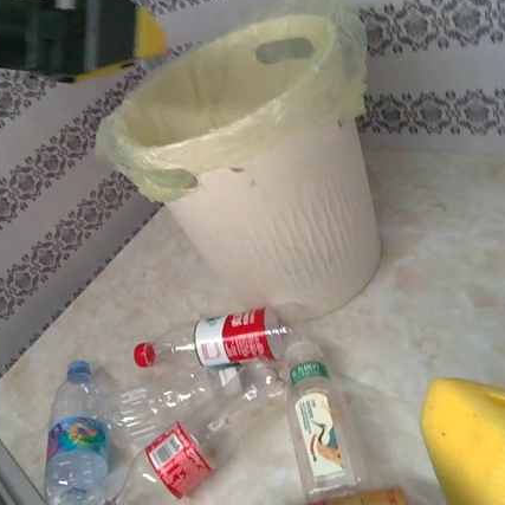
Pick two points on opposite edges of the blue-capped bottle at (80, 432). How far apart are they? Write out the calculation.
Real size ≈ 6.7 cm
Edge pixels: (49, 432), (107, 432)
Size in the image = 107 − 49 = 58 px
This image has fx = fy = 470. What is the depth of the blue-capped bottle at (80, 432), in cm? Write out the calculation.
Depth = focal length × real size / size in the image = 470 × 6.7 / 58 = 54.3 cm
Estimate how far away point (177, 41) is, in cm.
89.0
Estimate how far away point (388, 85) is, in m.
0.68
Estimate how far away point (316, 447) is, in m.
0.41
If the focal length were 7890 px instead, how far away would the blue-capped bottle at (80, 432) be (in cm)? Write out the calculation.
Depth = focal length × real size / size in the image = 7890 × 6.7 / 58 = 911.4 cm
